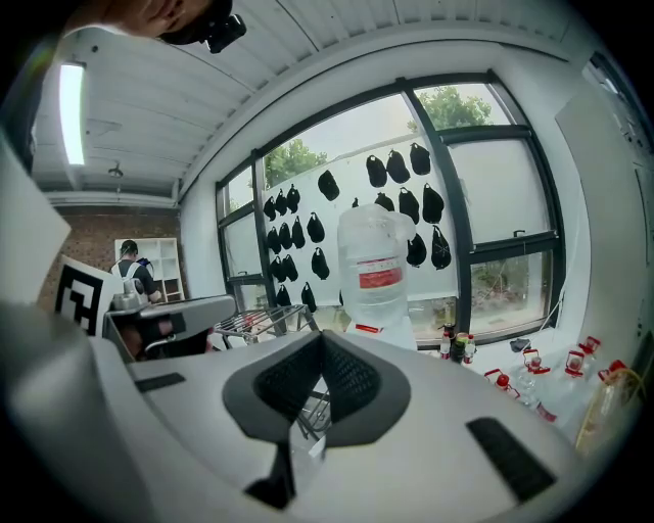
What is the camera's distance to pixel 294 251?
4.569 ft

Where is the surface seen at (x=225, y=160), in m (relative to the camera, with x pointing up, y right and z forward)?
(1.151, -1.220, 1.453)

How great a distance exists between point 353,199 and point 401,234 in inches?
28.01

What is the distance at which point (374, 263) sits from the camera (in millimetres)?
518

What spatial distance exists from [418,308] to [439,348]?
338 mm

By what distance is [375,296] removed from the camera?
1.733ft

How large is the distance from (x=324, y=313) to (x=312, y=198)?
3.315 feet

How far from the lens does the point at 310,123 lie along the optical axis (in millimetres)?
1154

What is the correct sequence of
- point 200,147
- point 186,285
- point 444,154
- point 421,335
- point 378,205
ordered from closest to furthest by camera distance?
point 378,205 → point 444,154 → point 421,335 → point 200,147 → point 186,285

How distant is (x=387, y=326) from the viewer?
539 mm

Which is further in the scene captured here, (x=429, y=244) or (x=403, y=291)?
(x=429, y=244)

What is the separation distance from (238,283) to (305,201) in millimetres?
1337

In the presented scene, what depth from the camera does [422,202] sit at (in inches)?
35.33

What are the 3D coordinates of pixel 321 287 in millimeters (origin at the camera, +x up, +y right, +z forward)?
(-255, -61, 1316)

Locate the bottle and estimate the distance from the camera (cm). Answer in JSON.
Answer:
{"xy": [375, 268], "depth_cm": 51.9}

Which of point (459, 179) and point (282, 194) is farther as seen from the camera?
point (282, 194)

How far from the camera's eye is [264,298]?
5.498ft

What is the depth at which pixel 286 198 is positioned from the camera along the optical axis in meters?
1.36
